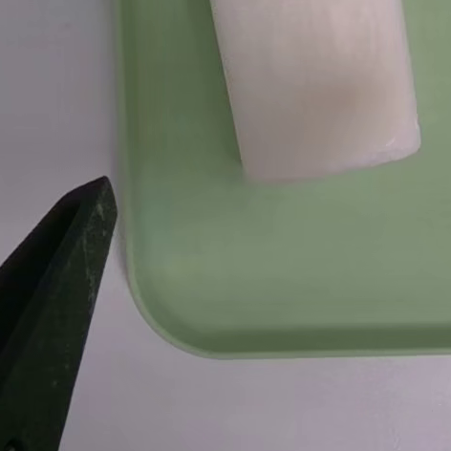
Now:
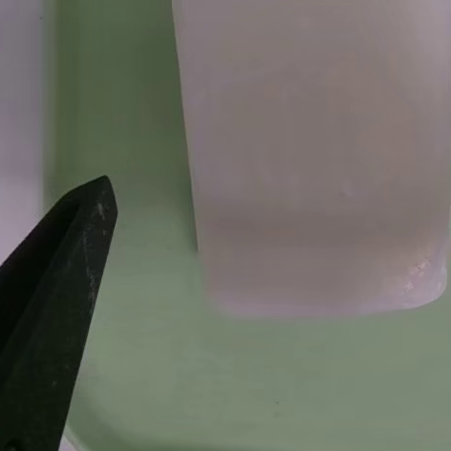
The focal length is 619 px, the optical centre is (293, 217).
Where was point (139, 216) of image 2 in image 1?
[187, 135]
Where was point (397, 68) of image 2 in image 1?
out of view
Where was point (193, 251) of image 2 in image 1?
[230, 158]
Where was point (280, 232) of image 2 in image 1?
[295, 108]
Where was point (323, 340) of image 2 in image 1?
[337, 217]
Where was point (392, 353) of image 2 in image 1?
[391, 220]
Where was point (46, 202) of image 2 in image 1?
[116, 134]
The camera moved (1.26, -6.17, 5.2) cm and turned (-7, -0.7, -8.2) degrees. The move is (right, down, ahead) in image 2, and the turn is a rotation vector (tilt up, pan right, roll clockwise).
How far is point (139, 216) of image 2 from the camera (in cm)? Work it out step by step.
Same point in image 1: (187, 135)
Lens distortion: small
Without the rotation = (187, 135) rotated by (7, 0.7, 8.2) degrees = (211, 43)
Disparity in y = 43 - 216 = -173 px
Pixels from centre = 43 - 217 = -174 px
Depth = (focal length × move down - pixels from centre × move ahead) / disparity = (619 × (-6.17) - (-174) × 5.2) / (-173) = (-3819.23 - (-904.8)) / (-173) = -2914.43 / (-173) = 16.8 cm
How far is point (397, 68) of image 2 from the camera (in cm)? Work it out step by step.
Same point in image 1: out of view, so can't triangulate
Estimated depth ≈ 13.0 cm
